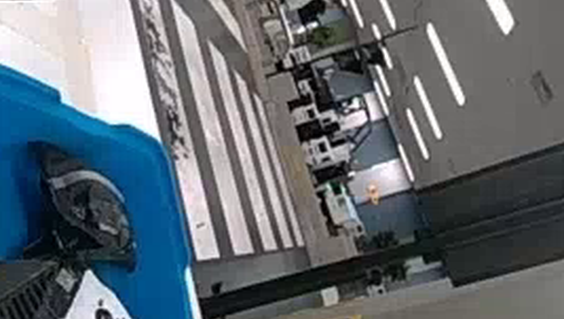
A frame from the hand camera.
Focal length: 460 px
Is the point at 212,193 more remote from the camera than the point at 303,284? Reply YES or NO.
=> YES
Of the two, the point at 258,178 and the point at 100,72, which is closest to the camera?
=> point at 100,72
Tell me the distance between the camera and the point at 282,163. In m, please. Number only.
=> 7.05
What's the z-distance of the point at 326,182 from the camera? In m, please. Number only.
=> 9.78
